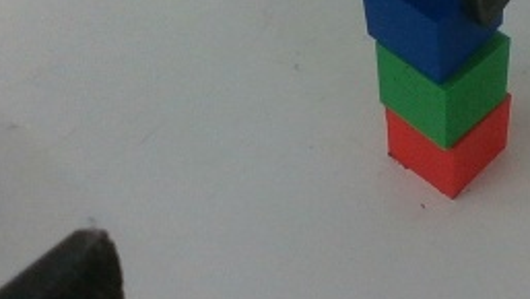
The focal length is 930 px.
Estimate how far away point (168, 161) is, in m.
0.556
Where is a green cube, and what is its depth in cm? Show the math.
Pixel: (444, 108)
Edges: (382, 100), (505, 87)
Size in pixels = sqrt((505 - 382)^2 + (100 - 87)^2) = 124 px
Physical size ≈ 6.6 cm
Depth = focal length * physical size / size in pixels = 930 * 6.6 / 124 = 49.5 cm
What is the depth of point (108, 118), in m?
0.579
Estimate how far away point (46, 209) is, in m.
0.539
